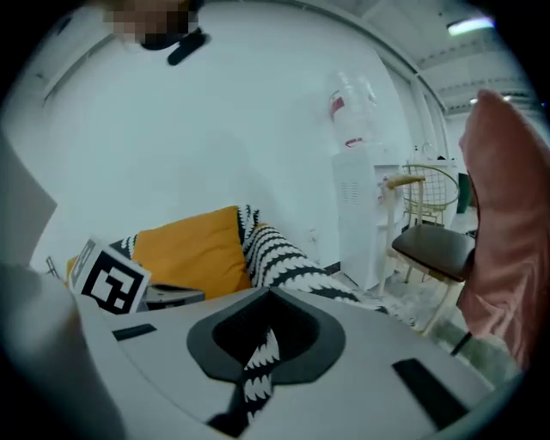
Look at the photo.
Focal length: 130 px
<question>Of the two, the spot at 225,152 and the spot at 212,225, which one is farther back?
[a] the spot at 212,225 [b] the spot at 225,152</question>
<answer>b</answer>
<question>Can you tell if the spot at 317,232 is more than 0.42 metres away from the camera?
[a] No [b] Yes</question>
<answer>b</answer>
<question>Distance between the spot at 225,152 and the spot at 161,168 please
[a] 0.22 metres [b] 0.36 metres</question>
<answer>b</answer>
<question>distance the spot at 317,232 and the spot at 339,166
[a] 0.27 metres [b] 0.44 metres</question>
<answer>b</answer>
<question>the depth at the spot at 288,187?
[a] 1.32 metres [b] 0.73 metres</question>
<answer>b</answer>
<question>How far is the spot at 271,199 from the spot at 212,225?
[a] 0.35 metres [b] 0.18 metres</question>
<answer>a</answer>
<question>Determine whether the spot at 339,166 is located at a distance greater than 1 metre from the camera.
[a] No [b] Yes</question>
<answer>a</answer>
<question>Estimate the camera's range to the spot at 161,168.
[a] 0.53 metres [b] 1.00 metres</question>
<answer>a</answer>
